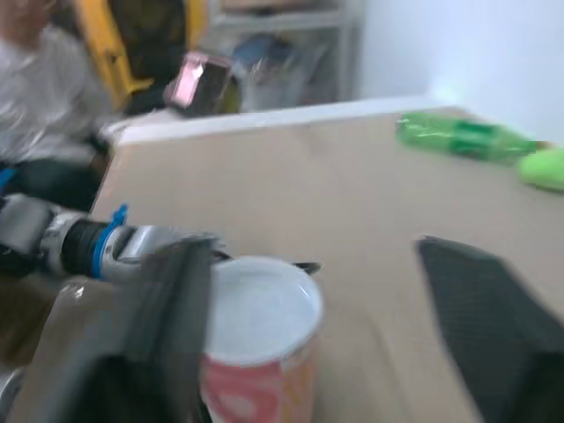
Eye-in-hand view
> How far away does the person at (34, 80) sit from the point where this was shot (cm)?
97.8 cm
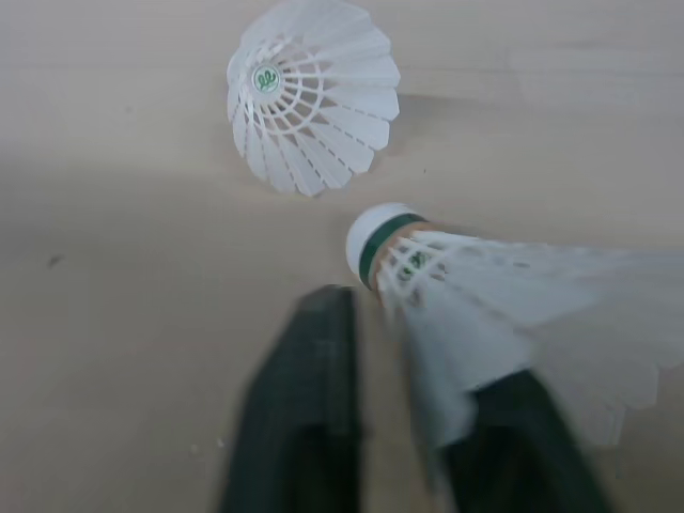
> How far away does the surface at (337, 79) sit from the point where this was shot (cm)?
15.2 cm
